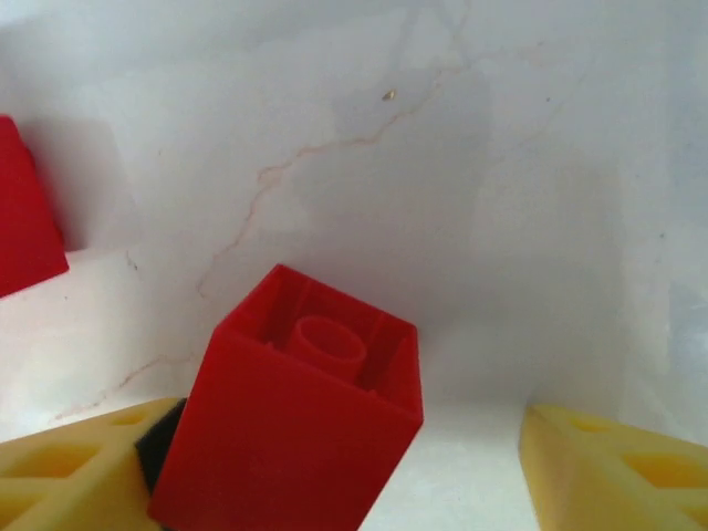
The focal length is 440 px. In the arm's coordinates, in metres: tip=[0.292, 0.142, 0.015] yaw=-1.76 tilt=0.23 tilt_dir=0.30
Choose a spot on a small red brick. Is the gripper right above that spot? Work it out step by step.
Small red brick: pixel (293, 425)
Where the gripper would land: (358, 421)
Offset right in the picture ≈ -0.006 m
Offset up in the picture ≈ 0.019 m
Picture right, in the arm's axes = (cos(yaw), sin(yaw)) = (cos(-1.76), sin(-1.76)) = (-0.188, -0.982)
Picture up, in the arm's axes = (-sin(yaw), cos(yaw)) = (0.982, -0.188)
Move = offset right × picture right + offset up × picture up = -0.006 × (-0.188, -0.982) + 0.019 × (0.982, -0.188) = (0.020, 0.002) m
New position = tip + move = (0.292, 0.142) + (0.020, 0.002) = (0.312, 0.144) m
Distance to move = √(0.020² + 0.002²) = 0.02010 m
Lined up (within 0.02 m)? 0.02010 ≥ 0.02, so no
